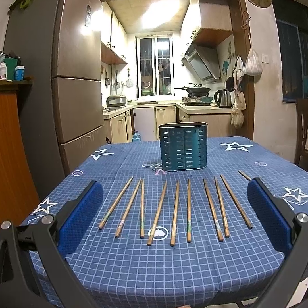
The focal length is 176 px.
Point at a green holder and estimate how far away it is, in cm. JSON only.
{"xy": [184, 145], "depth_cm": 52.4}
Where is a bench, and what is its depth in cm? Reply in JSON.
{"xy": [146, 272], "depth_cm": 18.8}
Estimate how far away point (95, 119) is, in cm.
113.7
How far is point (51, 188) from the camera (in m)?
0.815
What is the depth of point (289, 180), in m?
0.406
